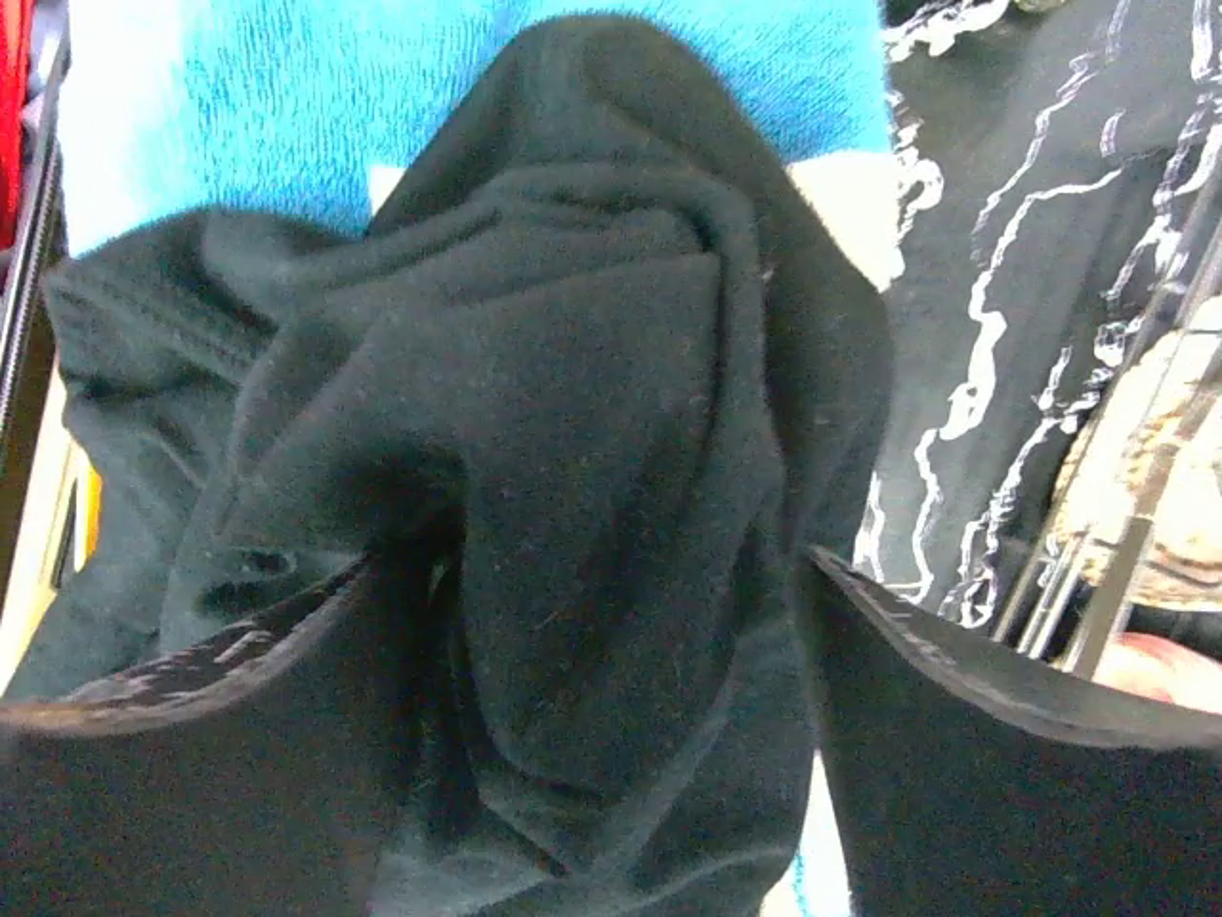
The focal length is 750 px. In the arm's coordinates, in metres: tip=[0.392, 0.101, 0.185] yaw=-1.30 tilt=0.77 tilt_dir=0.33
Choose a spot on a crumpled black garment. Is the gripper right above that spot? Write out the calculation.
Crumpled black garment: pixel (573, 383)
Where the gripper would land: (609, 564)
Offset right in the picture ≈ -0.001 m
Offset up in the picture ≈ 0.035 m
Picture right, in the arm's axes = (cos(yaw), sin(yaw)) = (cos(-1.30), sin(-1.30)) = (0.267, -0.964)
Picture up, in the arm's axes = (-sin(yaw), cos(yaw)) = (0.964, 0.267)
Move = offset right × picture right + offset up × picture up = -0.001 × (0.267, -0.964) + 0.035 × (0.964, 0.267) = (0.033, 0.010) m
Goal = tip + move = (0.392, 0.101) + (0.033, 0.010) = (0.425, 0.111) m
Distance to move = √(0.033² + 0.010²) = 0.034 m
Lined up (within 0.02 m)? 0.034 ≥ 0.02, so no
